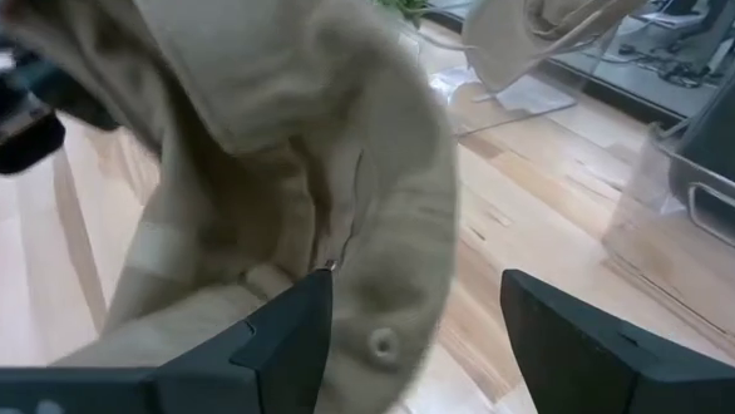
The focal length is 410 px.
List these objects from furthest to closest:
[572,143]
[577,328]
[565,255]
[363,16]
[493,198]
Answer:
[572,143] → [493,198] → [565,255] → [363,16] → [577,328]

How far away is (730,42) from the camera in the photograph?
249.1 cm

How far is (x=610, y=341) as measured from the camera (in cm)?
6.5

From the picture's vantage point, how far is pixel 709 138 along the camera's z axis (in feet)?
1.013

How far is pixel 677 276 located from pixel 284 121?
0.338 meters

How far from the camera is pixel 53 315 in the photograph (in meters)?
0.285

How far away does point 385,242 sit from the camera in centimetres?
11.5

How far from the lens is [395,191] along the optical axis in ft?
0.391

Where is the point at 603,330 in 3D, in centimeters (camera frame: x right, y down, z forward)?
(4.1, 2.1, 6.9)

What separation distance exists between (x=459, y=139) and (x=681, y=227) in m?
0.223

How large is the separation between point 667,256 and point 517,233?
0.122 m

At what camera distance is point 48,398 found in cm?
3.6

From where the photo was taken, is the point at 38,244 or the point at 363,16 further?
the point at 38,244

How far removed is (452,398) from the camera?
0.243 metres

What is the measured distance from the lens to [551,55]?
18.27 inches

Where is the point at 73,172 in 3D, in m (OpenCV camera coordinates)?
(-0.286, -0.034, 0.402)

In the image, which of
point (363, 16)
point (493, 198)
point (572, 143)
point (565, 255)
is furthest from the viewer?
point (572, 143)

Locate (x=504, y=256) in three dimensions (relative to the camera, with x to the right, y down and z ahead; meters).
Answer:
(0.112, 0.040, 0.326)

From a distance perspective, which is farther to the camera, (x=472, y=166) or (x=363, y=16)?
(x=472, y=166)

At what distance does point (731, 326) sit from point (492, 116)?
30.6 centimetres

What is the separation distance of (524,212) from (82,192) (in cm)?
40.7

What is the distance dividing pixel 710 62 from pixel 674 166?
324.2cm

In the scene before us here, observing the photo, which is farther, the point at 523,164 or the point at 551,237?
the point at 523,164
